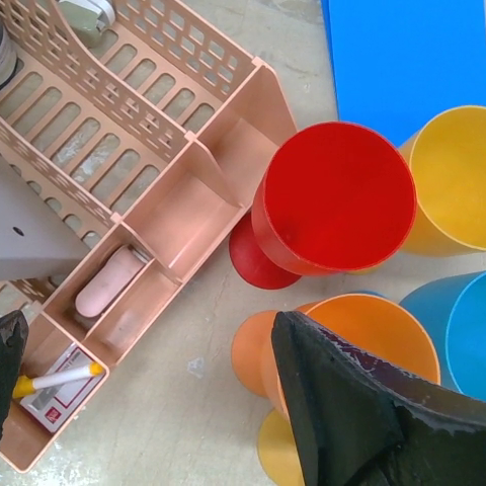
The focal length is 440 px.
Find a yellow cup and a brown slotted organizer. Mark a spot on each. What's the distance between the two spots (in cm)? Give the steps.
Yellow cup: pixel (474, 154), depth ≈ 27.3 cm
Brown slotted organizer: pixel (138, 129), depth ≈ 37.3 cm
Gap across the image ≈ 22.6 cm
Depth gap = 37.3 − 27.3 = 10.0 cm
Total distance = √(gap across the image² + depth gap²) = √(22.6² + 10.0²) = 24.7 cm
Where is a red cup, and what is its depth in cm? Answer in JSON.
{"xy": [334, 203], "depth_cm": 28.5}
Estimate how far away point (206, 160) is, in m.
0.325
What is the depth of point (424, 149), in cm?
28.3
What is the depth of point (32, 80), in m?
0.407
